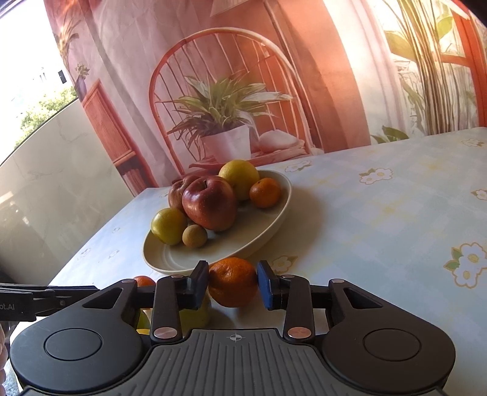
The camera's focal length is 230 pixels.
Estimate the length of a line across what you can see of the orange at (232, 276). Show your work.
Actual size ~ 3.1 cm
Edges: (232, 257), (232, 307)
Size in pixels = 307 - 257 = 50 px
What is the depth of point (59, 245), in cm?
90.2
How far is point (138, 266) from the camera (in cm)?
29.0
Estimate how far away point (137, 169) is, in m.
0.73
